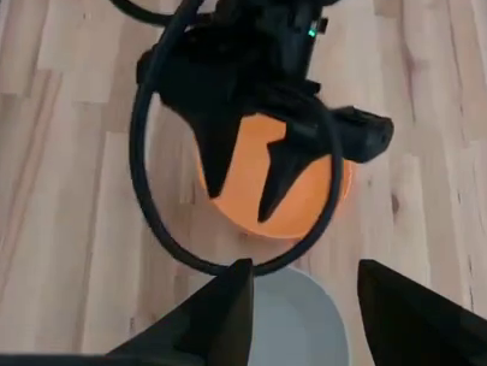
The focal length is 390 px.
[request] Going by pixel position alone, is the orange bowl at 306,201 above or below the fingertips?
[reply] above
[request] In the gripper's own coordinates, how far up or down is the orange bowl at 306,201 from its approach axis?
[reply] down: 0.085 meters
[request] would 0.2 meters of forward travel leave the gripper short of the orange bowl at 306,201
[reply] yes
